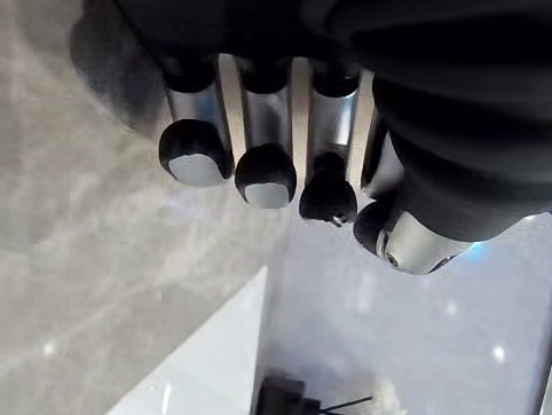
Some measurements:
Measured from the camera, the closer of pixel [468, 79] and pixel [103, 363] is pixel [468, 79].
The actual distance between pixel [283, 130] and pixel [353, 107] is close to 0.8 inches.
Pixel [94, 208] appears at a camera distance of 3.0 inches.
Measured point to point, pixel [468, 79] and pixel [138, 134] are 2.8 inches apart.
